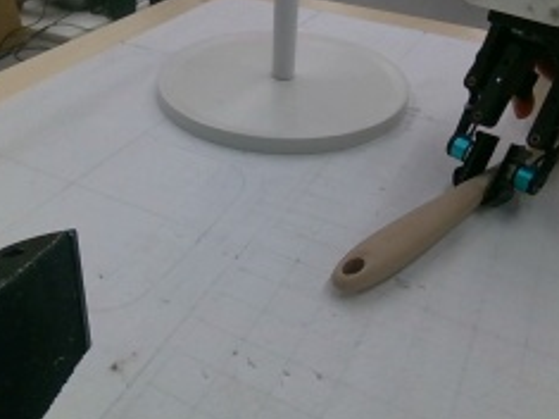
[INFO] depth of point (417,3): 2.860 m
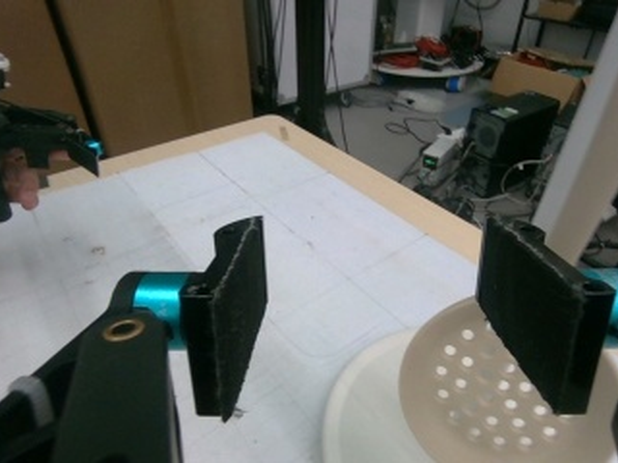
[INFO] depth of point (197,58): 1.866 m
